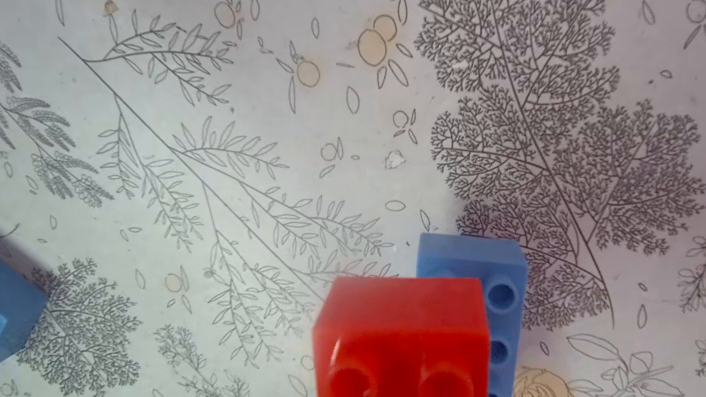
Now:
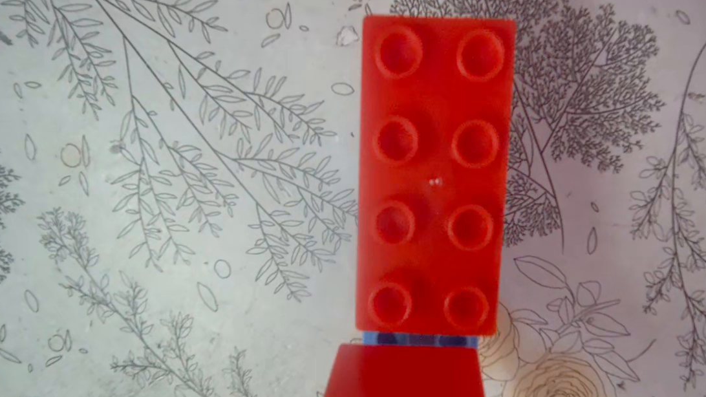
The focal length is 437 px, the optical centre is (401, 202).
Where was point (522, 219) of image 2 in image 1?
[572, 303]
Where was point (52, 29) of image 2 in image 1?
[143, 183]
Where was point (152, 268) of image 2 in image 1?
[250, 366]
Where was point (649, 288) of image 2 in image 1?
[701, 354]
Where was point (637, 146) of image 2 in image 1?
[682, 228]
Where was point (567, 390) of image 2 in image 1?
out of view
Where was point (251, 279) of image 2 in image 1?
hidden
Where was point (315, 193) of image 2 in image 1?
hidden
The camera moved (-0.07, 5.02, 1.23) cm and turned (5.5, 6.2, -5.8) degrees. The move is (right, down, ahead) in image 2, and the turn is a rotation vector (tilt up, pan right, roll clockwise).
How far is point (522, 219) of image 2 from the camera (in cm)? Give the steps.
In image 1: (572, 303)
Lens distortion: small
With the camera's turn undone = (572, 303) rotated by (-5.5, -6.2, 5.8) degrees = (511, 358)
Shift in y = 358 - 219 = 139 px
Pixels from centre = 358 - 202 = 156 px
Depth = (focal length * move down - pixels from centre * move ahead) / shift = (437 * 5.02 - 156 * 1.23) / 139 = (2193.74 - 191.88) / 139 = 2001.86 / 139 = 14.4 cm
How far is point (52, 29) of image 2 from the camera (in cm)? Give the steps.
In image 1: (143, 183)
Lens distortion: small, but non-square pixels can throw off triangulation
Depth: about 14.2 cm
